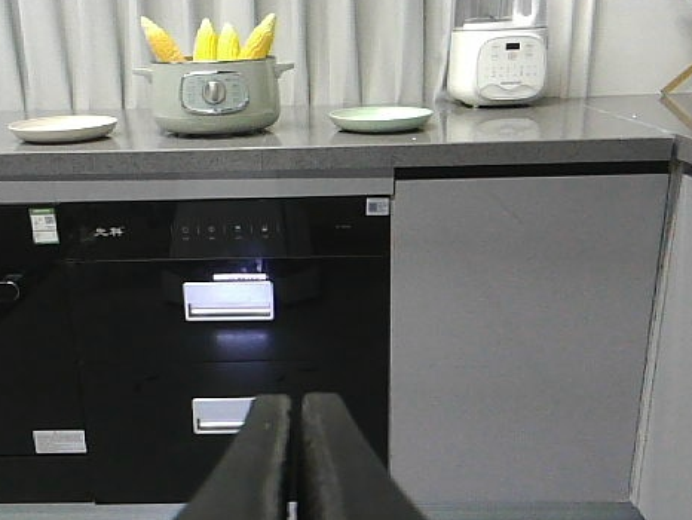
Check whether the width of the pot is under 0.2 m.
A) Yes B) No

A

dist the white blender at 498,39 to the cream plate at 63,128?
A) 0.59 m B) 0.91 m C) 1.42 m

B

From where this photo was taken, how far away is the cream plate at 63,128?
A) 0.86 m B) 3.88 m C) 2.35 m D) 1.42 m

D

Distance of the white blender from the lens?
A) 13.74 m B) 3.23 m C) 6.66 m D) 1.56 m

D

